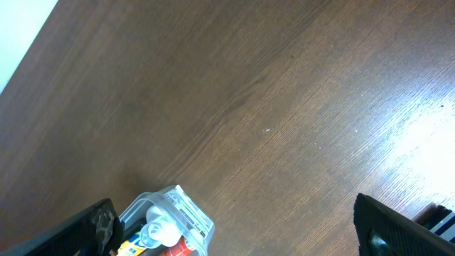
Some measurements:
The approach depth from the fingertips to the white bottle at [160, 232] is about 174 mm.
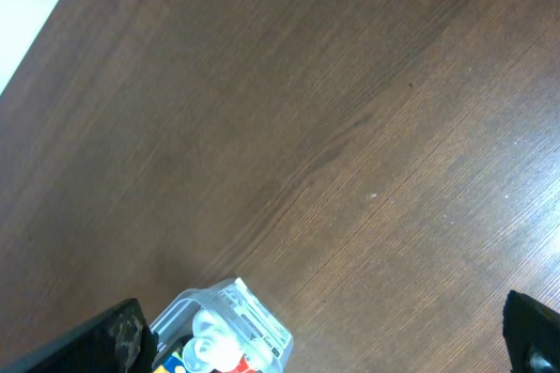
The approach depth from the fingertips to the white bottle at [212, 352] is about 180 mm.
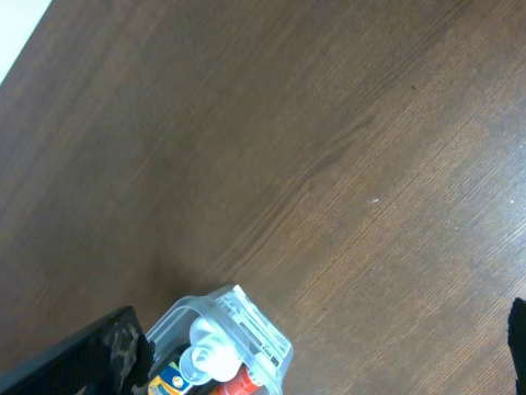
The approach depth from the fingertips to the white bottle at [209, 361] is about 178 mm.
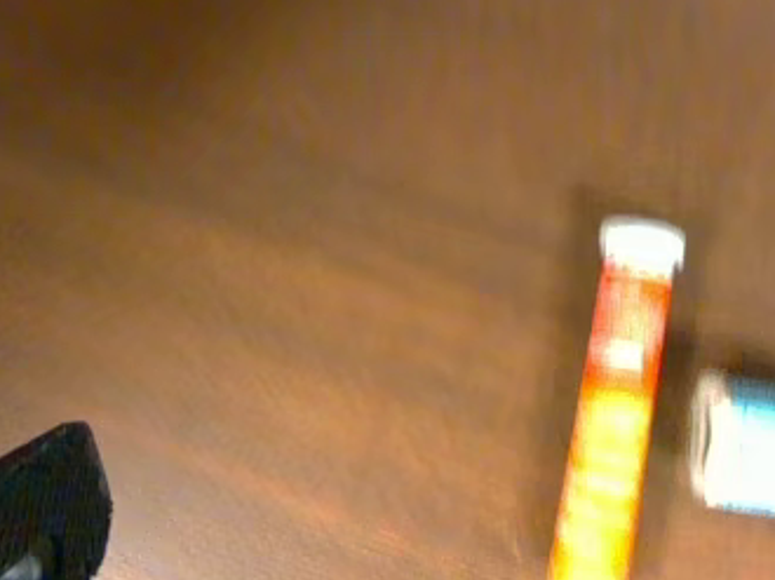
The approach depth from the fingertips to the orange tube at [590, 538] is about 120 mm.
